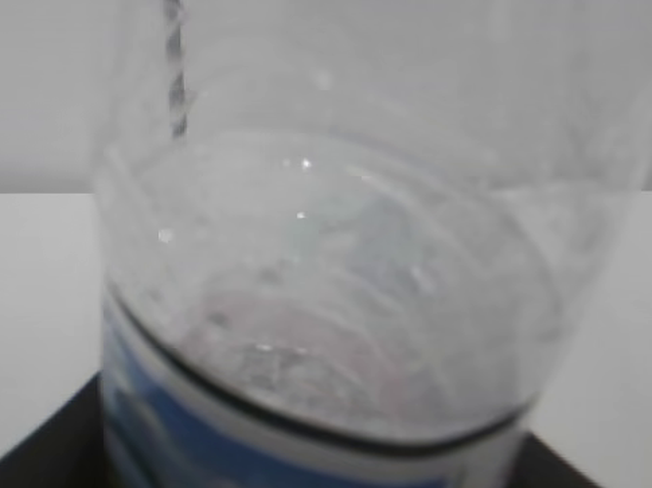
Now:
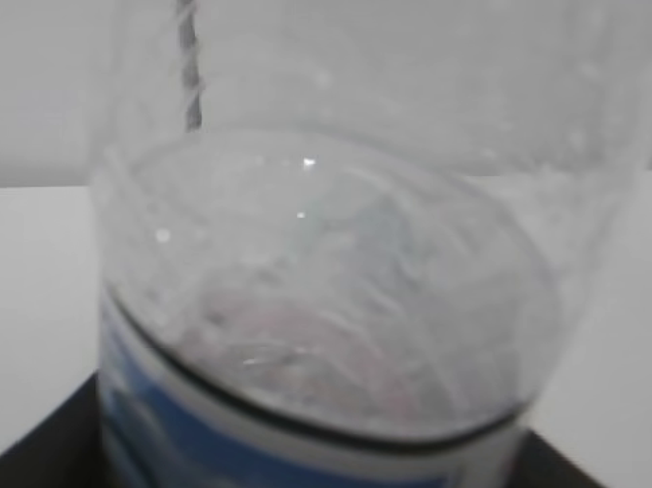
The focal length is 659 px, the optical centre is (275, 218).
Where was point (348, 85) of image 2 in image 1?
[325, 98]
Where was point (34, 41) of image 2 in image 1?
[21, 52]
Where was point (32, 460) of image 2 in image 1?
on the gripper
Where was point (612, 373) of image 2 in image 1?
[551, 388]
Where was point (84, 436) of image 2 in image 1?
on the gripper
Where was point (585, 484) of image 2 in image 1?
on the gripper
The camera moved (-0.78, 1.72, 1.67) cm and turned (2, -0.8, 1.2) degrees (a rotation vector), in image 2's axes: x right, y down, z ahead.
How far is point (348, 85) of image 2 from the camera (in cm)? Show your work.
Match in image 1: (325, 98)
Lens distortion: small
Corrected for the turn = (325, 98) rotated by (-2, 0.8, -1.2) degrees = (332, 120)
Parallax in y = 120 - 85 = 35 px
Pixels from centre = 120 - 218 = -98 px
Depth = (focal length · move down - pixels from centre · move ahead) / parallax = (659 · 1.72 - (-98) · 1.67) / 35 = (1133.48 - (-163.66)) / 35 = 1297.14 / 35 = 37.1 cm
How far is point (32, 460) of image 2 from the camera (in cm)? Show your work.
Match in image 1: it moves with the camera, so can't triangulate
Depth ≈ 8.4 cm
